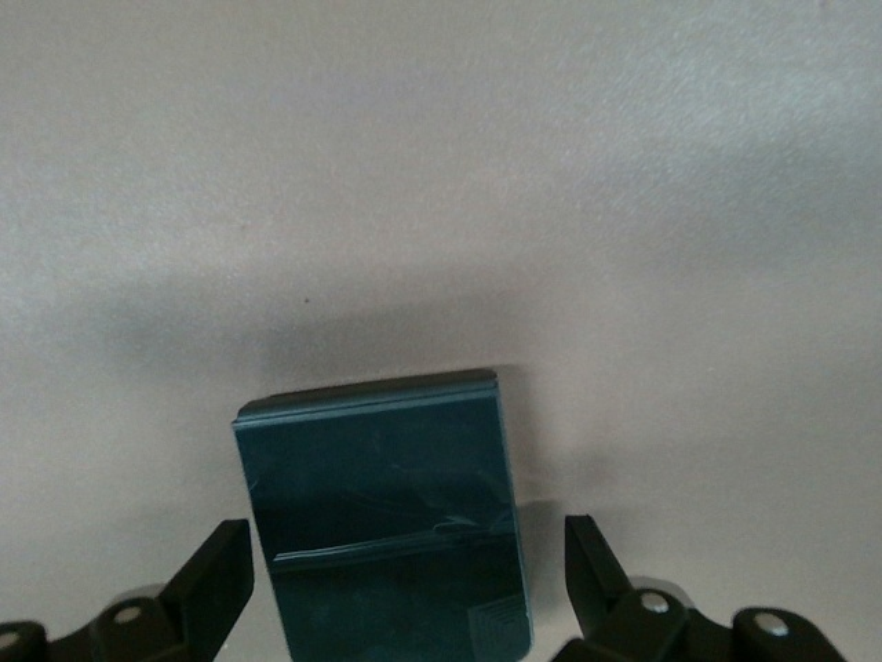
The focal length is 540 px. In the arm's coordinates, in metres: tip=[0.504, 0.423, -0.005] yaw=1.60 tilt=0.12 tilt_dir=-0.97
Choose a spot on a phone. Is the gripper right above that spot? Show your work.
Phone: pixel (383, 517)
Spot straight below the gripper: (409, 527)
Error right in the picture: about -0.003 m
Error up in the picture: about 0.015 m
Picture right, in the arm's axes = (cos(yaw), sin(yaw)) = (cos(1.60), sin(1.60)) = (-0.029, 1.000)
Picture up, in the arm's axes = (-sin(yaw), cos(yaw)) = (-1.000, -0.029)
Move = error right * picture right + error up * picture up = -0.003 * (-0.029, 1.000) + 0.015 * (-1.000, -0.029) = (-0.015, -0.003) m
New position = tip + move = (0.504, 0.423) + (-0.015, -0.003) = (0.489, 0.420) m
Length of the move = sqrt((-0.015)^2 + (-0.003)^2) = 0.015 m
Lined up (within 0.02 m)? 0.015 < 0.02, so yes
